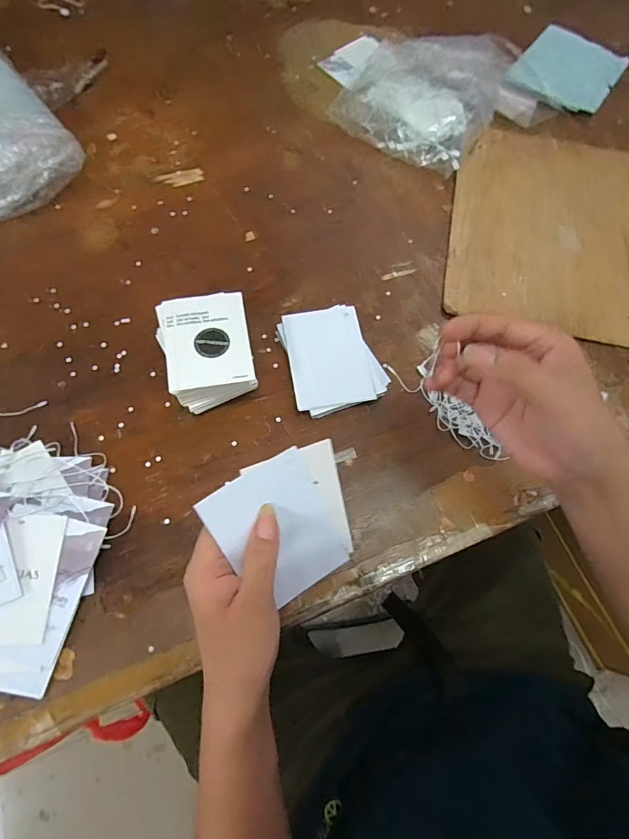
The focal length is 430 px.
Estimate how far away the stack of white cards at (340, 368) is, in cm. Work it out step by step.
Opposite edges: (321, 309), (347, 407)
Actual size ≈ 9.6 cm
Size in the image = √((347 - 321)² + (407 - 309)²) = 101 px
Distance = focal length · actual size / size in the image = 430 · 9.6 / 101 = 40.9 cm
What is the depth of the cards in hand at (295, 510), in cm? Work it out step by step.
Opposite edges: (205, 528), (331, 443)
Actual size ≈ 10.0 cm
Size in the image = √((331 - 205)² + (528 - 443)²) = 152 px
Distance = focal length · actual size / size in the image = 430 · 10.0 / 152 = 28.3 cm
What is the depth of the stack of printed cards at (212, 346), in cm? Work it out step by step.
Opposite edges: (184, 297), (205, 412)
Actual size ≈ 10.4 cm
Size in the image = √((205 - 184)² + (412 - 297)²) = 117 px
Distance = focal length · actual size / size in the image = 430 · 10.4 / 117 = 38.2 cm
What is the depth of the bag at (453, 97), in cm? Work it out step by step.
Opposite edges: (330, 110), (550, 110)
Actual size ≈ 27.2 cm
Size in the image = 550 - 330 = 220 px
Distance = focal length · actual size / size in the image = 430 · 27.2 / 220 = 53.2 cm
